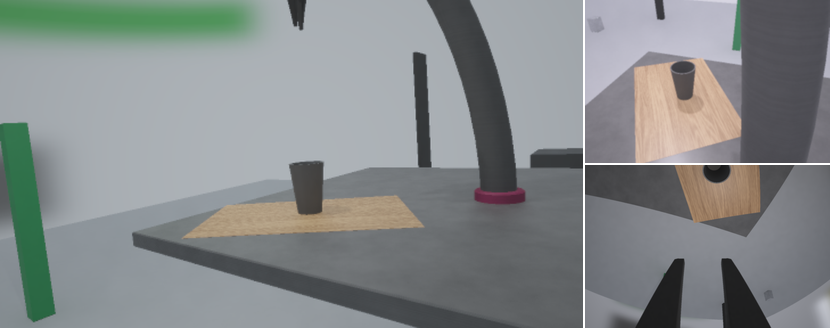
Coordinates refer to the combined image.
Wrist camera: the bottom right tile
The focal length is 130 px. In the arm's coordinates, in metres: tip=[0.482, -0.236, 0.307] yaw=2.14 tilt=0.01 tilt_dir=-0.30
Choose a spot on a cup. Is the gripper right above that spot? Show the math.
Cup: at (716, 172)
Going straight down, the gripper lands at: (703, 172)
Gap right in the picture ≈ 0.041 m
Gap up in the picture ≈ -0.019 m
Picture right, in the arm's axes = (cos(yaw), sin(yaw)) = (cos(2.14), sin(2.14)) = (-0.539, 0.842)
Picture up, in the arm's axes = (-sin(yaw), cos(yaw)) = (-0.842, -0.539)
Move = gap right × picture right + gap up × picture up = 0.041 × (-0.539, 0.842) + (-0.019) × (-0.842, -0.539) = (-0.006, 0.045) m
New position = tip + move = (0.482, -0.236) + (-0.006, 0.045) = (0.476, -0.191) m
Distance to move = √((-0.006)² + 0.045²) = 0.045 m
Lined up (within 0.02 m)? 0.045 ≥ 0.02, so no
